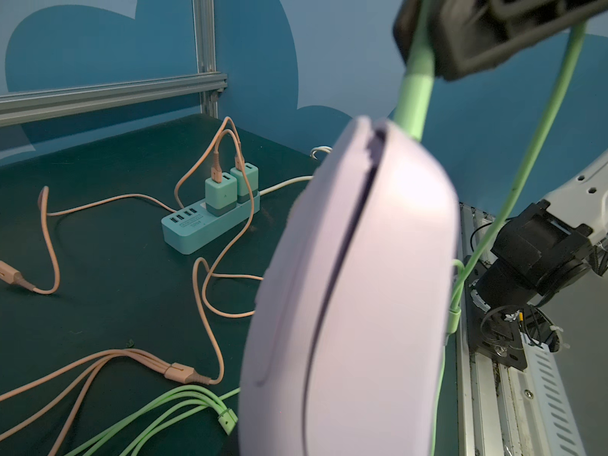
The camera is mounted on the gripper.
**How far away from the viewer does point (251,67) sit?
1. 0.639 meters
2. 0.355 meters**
1. 0.639 meters

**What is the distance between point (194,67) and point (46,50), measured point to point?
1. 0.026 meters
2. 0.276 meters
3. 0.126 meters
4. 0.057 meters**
2. 0.276 meters

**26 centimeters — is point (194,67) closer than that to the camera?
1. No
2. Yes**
1. No

